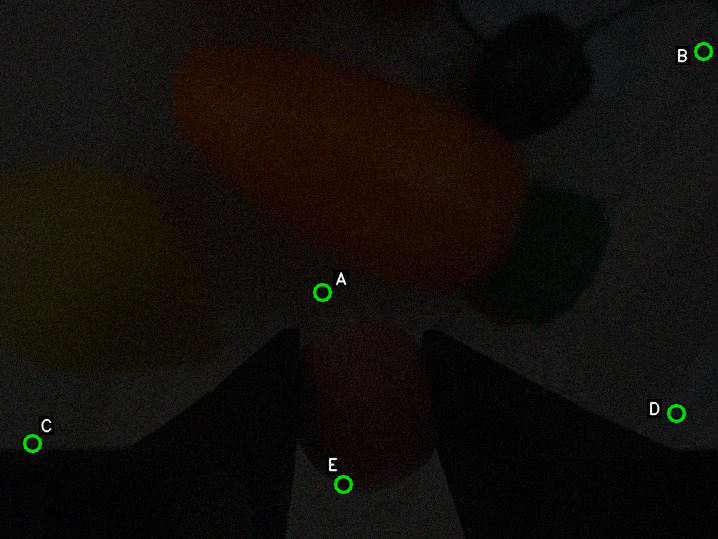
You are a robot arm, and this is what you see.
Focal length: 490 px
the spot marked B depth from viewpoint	4.7 inches
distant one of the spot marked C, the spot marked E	the spot marked C
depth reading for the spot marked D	5.6 inches
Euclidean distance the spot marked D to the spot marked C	7.0 inches
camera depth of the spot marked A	4.8 inches
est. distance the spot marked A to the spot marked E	1.8 inches
